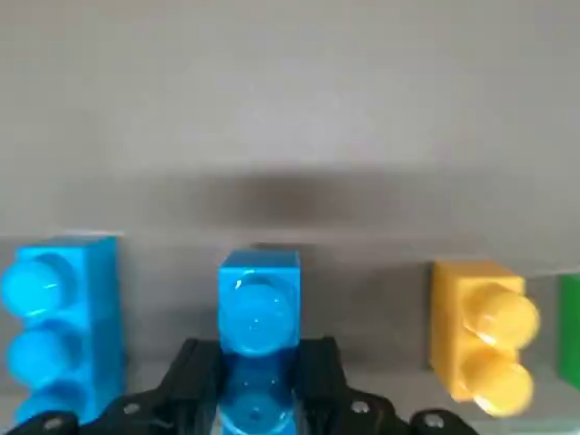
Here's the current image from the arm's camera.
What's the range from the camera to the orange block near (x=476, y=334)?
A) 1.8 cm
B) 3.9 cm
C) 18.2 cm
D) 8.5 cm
C)
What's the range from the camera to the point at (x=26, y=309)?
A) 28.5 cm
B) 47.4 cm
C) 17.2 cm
C)
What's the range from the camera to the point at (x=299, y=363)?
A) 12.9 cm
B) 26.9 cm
A)
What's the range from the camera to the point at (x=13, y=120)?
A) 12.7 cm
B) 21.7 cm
B)
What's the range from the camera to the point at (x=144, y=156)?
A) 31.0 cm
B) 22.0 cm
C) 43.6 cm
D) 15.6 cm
B)
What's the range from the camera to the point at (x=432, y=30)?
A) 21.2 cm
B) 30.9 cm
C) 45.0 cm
A)
